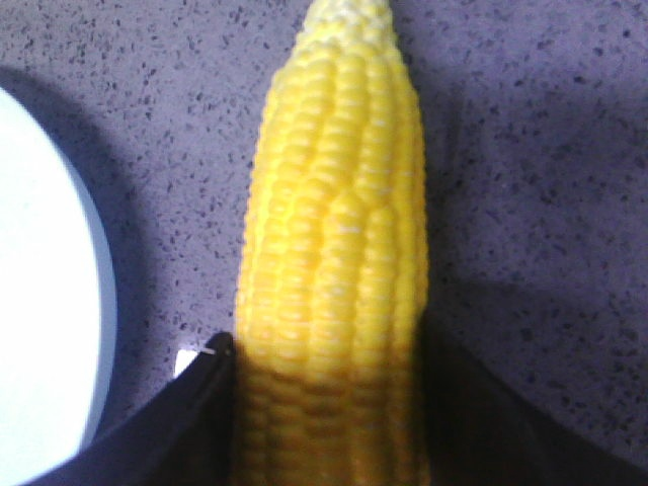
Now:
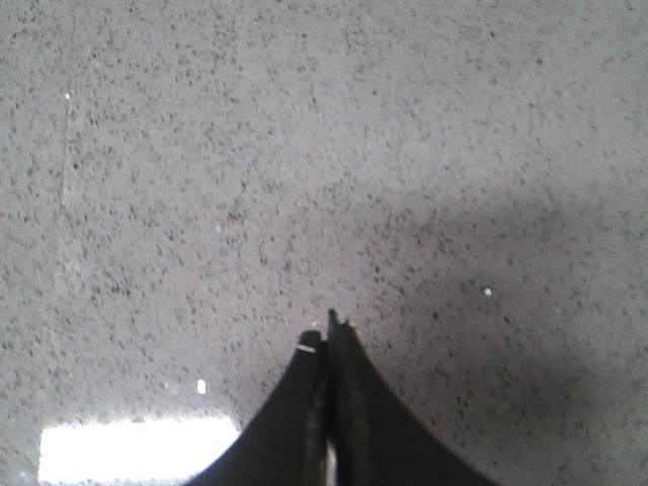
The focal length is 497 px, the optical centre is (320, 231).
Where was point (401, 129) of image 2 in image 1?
out of view
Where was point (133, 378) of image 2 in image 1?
out of view
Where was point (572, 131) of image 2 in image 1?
out of view
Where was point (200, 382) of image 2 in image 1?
out of view
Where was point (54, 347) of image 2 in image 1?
out of view
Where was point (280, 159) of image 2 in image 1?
out of view
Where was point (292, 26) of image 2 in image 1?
out of view
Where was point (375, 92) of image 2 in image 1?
out of view
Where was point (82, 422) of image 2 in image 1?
out of view
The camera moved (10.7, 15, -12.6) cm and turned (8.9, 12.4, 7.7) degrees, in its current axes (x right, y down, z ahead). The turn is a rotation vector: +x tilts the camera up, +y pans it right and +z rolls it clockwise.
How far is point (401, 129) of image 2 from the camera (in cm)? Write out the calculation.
In image 1: out of view, so can't triangulate
Estimated depth: about 24.5 cm
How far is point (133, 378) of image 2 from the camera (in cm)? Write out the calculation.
In image 1: out of view, so can't triangulate
Estimated depth: about 22.0 cm
